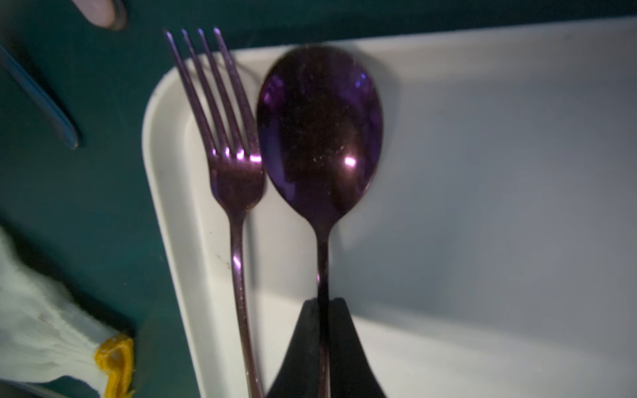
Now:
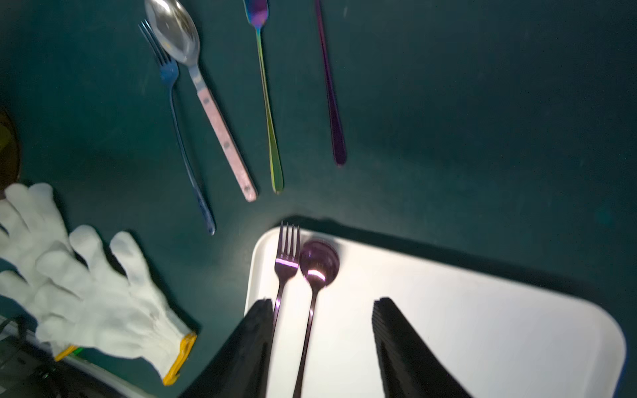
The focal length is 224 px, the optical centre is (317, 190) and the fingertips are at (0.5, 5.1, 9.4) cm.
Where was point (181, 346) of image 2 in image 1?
[98, 361]
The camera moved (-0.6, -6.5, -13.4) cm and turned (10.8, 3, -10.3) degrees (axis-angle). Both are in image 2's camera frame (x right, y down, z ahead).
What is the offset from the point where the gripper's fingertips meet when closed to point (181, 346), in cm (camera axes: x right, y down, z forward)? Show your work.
In image 1: (98, 361)
Lens distortion: small
With the camera's turn undone = (98, 361) rotated by (-10.8, -3, 10.3) degrees = (-8, 397)
Parallax in x = -8 − 181 = -189 px
Pixels from centre = -8 − 317 = -325 px
Depth = (focal length × move right − pixels from centre × move ahead) ÷ parallax = (224 × (-0.6) − (-325) × (-13.4)) ÷ (-189) = (-134.4 − 4355) ÷ (-189) = -4489.4 ÷ (-189) = 23.8 cm
Right of the camera ≈ -14.5 cm
Down from the camera ≈ 15.5 cm
From the fingertips = (right, down, depth) − fingertips = (-14.5, 15.5, 23.8) − (0.5, 5.1, 9.4) = (-15.0, 10.4, 14.4) cm
Between the fingers? no
